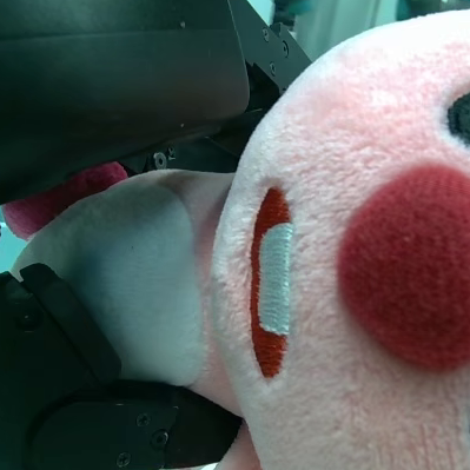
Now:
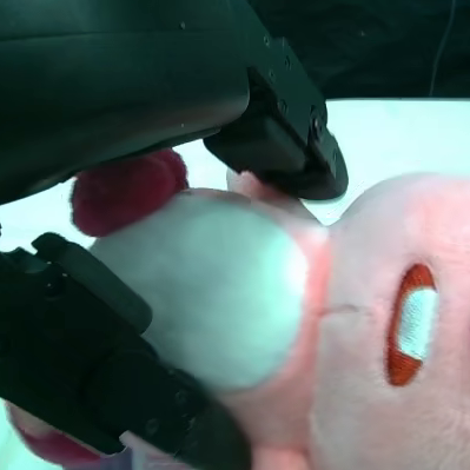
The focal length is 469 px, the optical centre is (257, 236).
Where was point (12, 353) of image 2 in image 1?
on the gripper
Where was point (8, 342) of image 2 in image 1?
on the gripper
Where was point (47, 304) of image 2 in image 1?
on the gripper
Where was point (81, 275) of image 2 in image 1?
on the gripper
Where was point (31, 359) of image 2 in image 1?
on the gripper
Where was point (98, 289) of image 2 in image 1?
on the gripper
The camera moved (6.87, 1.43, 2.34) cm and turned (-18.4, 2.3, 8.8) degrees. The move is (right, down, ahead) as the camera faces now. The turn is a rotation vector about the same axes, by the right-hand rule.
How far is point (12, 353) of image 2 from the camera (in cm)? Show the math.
Same point in image 1: it moves with the camera, so can't triangulate
Depth by eye ≈ 7.8 cm
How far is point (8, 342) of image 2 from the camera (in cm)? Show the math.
Same point in image 1: it moves with the camera, so can't triangulate
Depth by eye ≈ 7.8 cm
